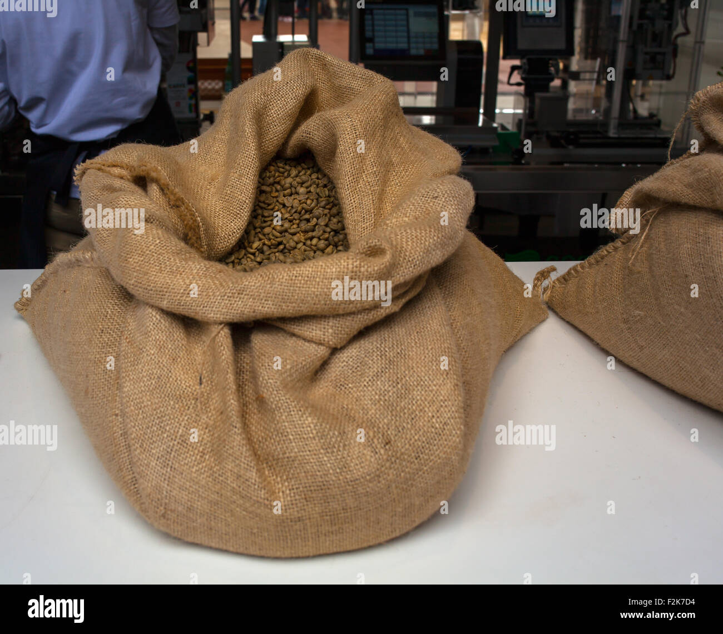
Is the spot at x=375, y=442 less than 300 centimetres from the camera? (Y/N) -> Y
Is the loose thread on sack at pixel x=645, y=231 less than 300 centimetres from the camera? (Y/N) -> Y
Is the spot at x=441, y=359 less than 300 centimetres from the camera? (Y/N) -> Y
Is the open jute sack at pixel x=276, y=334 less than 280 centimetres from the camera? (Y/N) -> Y
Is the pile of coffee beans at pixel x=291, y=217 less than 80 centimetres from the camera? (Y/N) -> N
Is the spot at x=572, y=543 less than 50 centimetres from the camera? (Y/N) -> N
